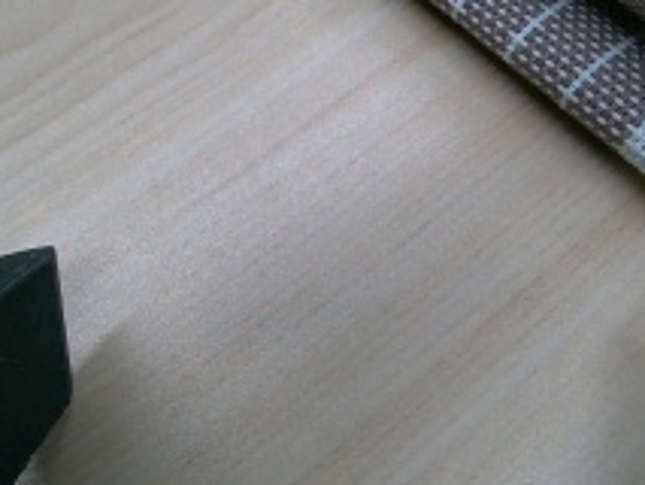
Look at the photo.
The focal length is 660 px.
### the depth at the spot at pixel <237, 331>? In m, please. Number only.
0.102

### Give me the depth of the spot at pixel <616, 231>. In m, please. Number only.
0.108

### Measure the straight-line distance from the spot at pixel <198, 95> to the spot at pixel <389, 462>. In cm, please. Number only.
7.2

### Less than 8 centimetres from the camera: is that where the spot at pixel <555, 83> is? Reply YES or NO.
NO

